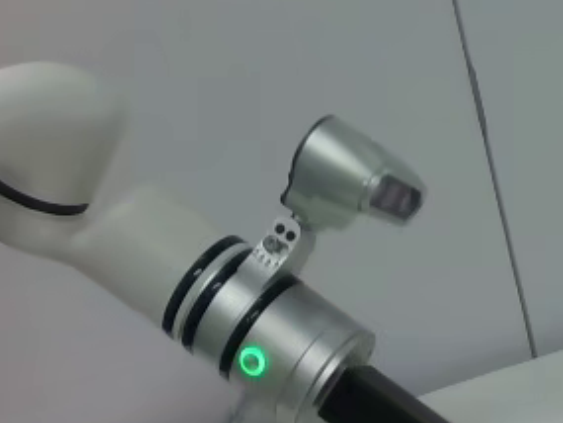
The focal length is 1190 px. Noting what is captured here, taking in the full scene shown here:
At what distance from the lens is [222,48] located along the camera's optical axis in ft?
2.739

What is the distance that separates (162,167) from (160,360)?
5.54 inches

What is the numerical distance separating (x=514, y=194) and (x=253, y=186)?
0.652 feet

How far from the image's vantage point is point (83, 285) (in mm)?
857

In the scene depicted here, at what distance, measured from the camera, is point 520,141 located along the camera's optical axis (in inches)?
34.87

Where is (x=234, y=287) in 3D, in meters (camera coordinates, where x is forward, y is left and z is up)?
(0.570, 0.022, -0.036)

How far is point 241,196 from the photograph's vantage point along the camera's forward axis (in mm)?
858

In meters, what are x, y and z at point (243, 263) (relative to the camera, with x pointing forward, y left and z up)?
(0.578, 0.018, -0.025)

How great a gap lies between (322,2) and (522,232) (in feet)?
0.762

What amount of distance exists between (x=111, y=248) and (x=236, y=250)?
2.29 inches

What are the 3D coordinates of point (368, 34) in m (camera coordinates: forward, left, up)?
(0.850, -0.062, 0.127)

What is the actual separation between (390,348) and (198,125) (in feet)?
0.727

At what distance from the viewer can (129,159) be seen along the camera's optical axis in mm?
840

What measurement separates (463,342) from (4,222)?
0.442 meters

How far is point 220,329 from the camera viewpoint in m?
0.566

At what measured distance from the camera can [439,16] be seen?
857 mm

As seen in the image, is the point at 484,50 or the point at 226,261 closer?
the point at 226,261

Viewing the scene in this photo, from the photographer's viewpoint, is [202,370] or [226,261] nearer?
[226,261]

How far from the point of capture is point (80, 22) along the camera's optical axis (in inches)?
32.13

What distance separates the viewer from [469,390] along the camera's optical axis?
872mm

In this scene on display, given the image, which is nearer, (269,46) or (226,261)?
(226,261)
